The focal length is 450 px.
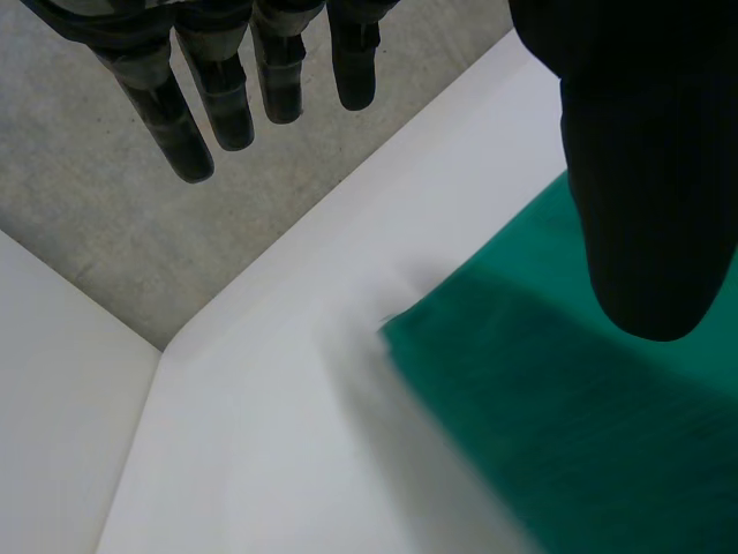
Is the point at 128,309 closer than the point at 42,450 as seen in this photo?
No

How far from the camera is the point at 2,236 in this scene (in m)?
0.526

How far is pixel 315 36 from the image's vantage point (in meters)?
0.549

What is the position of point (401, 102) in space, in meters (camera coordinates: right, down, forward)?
(0.042, -0.238, 0.603)

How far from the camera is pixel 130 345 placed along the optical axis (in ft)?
1.864

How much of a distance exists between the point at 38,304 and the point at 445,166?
46.3cm

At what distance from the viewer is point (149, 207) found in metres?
0.565

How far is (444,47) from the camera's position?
1.950 ft

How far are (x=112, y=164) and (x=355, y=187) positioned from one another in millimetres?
293

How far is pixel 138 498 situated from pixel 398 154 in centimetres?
44.3

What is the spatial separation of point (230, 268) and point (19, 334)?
0.245 m

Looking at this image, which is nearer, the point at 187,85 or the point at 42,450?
the point at 42,450

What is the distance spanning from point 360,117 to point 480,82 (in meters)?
0.156

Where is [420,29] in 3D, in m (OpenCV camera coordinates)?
(0.065, -0.323, 0.579)

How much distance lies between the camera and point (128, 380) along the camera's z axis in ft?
1.677

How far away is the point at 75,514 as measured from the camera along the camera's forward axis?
13.69 inches

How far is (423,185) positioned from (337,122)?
0.192m

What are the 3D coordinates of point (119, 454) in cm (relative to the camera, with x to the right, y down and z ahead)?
(-23.6, 16.3, 42.3)

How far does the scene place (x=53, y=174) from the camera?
20.75 inches

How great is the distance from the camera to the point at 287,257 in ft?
1.776
